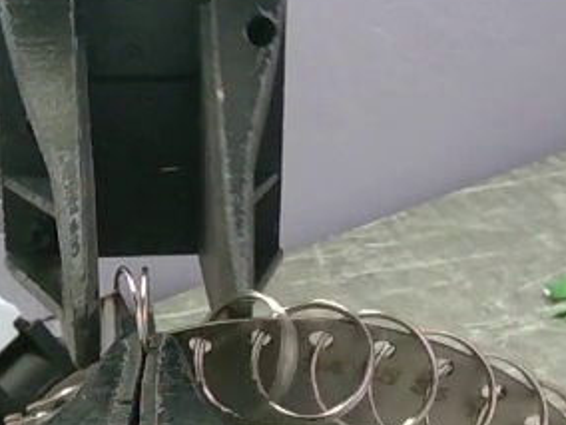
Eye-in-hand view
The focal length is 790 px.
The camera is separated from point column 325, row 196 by 85 cm.
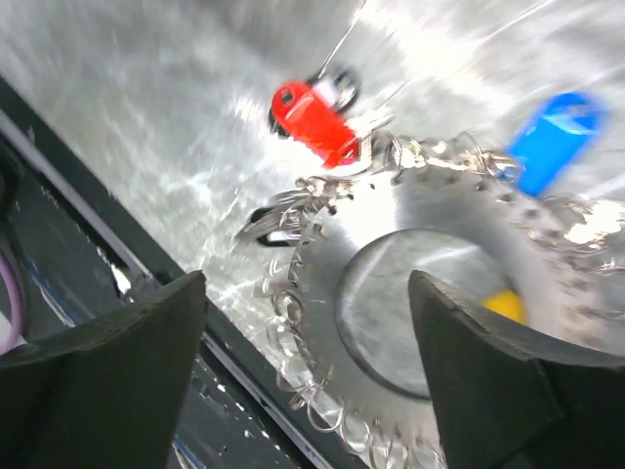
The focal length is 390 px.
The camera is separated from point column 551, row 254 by 16 cm.
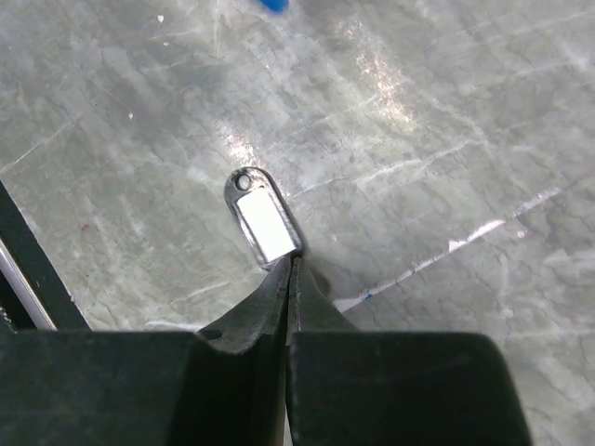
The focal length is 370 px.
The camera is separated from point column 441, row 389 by 3 cm.
